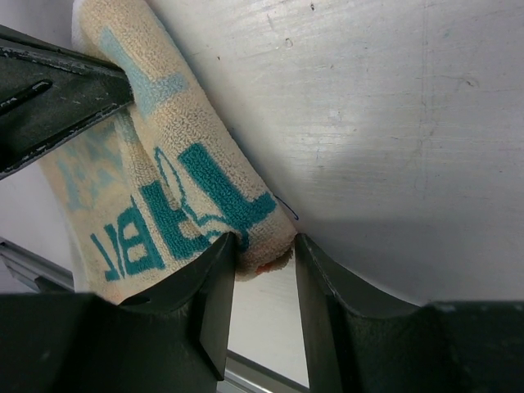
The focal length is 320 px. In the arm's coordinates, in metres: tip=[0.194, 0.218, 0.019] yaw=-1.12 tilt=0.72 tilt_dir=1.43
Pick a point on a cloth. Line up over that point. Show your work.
Cloth: pixel (157, 180)
Where the gripper would land: (265, 240)
Gap right in the picture ~ -0.060 m
Gap up in the picture ~ 0.018 m
Picture right, in the arm's axes = (cos(yaw), sin(yaw)) = (cos(-1.12), sin(-1.12)) = (0.436, -0.900)
Picture up, in the arm's axes = (-sin(yaw), cos(yaw)) = (0.900, 0.436)
Move = gap right * picture right + gap up * picture up = -0.060 * (0.436, -0.900) + 0.018 * (0.900, 0.436) = (-0.010, 0.062) m
New position = tip + move = (0.194, 0.218) + (-0.010, 0.062) = (0.184, 0.280) m
Distance to move = sqrt((-0.010)**2 + 0.062**2) = 0.063 m
Lined up to begin with (within 0.02 m)? 0.063 >= 0.02, so no
